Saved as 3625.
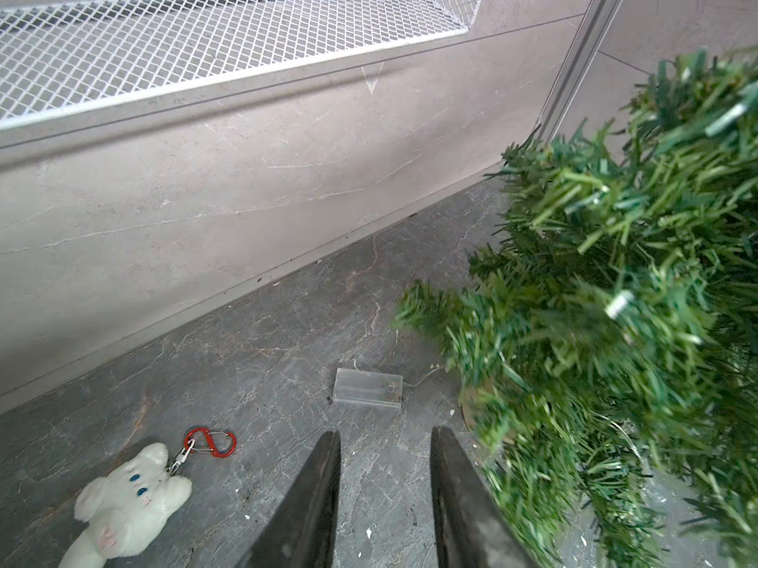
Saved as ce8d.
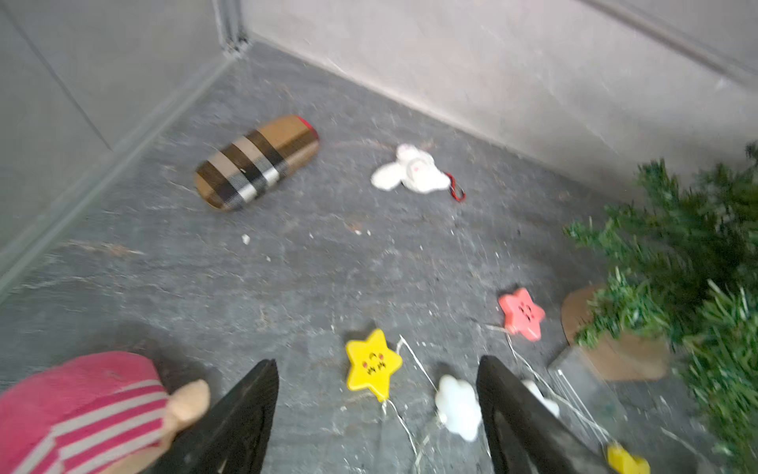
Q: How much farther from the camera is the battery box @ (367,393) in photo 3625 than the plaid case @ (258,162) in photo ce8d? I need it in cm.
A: 6.3 cm
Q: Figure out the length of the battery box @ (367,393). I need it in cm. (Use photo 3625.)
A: 8.2 cm
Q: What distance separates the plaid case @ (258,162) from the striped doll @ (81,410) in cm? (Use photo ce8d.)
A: 23.1 cm
